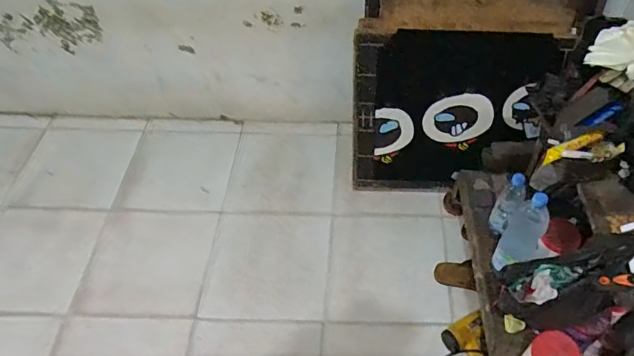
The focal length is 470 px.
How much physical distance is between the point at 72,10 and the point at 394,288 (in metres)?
1.46

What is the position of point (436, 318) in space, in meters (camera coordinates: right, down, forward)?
(0.392, 0.457, 1.507)

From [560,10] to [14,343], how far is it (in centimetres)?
195.7

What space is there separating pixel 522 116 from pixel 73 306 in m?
1.61

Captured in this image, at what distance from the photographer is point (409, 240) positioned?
1.63m

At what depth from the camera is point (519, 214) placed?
3.779ft

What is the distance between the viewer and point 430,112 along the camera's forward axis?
1.64 meters

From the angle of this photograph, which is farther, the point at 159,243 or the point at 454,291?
the point at 159,243

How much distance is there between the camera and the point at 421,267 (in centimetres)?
159.2

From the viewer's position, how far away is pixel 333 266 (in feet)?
5.29

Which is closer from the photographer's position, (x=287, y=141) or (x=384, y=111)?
(x=384, y=111)

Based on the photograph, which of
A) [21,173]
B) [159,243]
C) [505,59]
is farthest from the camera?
[21,173]

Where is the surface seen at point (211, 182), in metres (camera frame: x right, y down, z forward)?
(-0.399, 0.016, 1.878)

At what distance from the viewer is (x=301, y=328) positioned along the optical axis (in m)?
1.52

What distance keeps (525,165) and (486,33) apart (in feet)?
1.50

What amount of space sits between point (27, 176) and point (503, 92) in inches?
70.67

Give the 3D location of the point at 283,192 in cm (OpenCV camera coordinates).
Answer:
(-12.1, 5.5, 180.5)

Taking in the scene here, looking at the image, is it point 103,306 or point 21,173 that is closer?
point 103,306

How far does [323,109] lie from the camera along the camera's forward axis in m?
1.96

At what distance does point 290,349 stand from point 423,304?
45.0 centimetres

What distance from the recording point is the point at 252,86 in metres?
1.96

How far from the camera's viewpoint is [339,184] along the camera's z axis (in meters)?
1.85

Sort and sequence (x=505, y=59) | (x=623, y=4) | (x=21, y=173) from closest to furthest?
(x=623, y=4) < (x=505, y=59) < (x=21, y=173)
